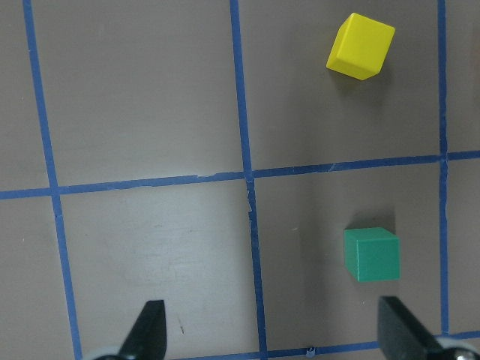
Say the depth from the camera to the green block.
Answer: 39.0 cm.
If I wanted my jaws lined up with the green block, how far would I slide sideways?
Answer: Right 13.2 cm.
